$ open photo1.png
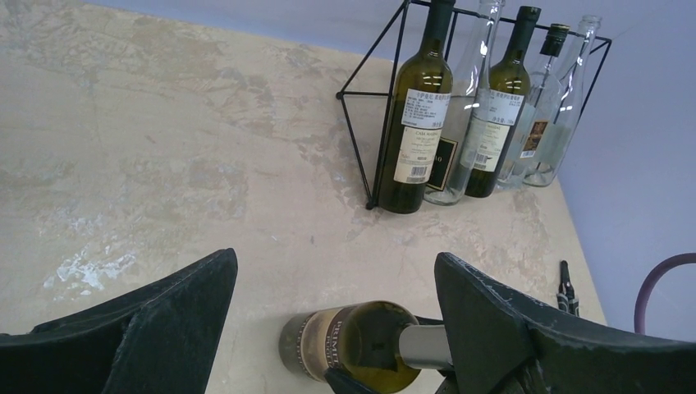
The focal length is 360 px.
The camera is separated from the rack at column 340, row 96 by 23 in.
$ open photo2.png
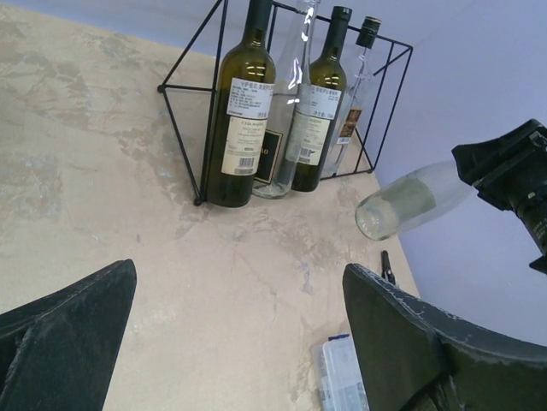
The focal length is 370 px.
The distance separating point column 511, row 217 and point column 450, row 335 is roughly 32 in.
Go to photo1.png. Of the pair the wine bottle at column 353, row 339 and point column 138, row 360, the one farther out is the wine bottle at column 353, row 339.
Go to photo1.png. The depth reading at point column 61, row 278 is 14 in.
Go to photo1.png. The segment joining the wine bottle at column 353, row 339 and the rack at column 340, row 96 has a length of 16 in.
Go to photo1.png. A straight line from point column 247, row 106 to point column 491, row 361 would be 19 in long.
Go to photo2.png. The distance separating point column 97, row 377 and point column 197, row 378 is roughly 15 in.
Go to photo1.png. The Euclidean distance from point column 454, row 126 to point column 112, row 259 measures 18 in.
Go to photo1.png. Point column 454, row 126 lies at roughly 19 in from the camera.
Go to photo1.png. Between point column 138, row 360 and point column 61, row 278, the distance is 15 in.
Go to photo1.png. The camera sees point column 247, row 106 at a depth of 20 in.
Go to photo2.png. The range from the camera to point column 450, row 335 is 3 in.
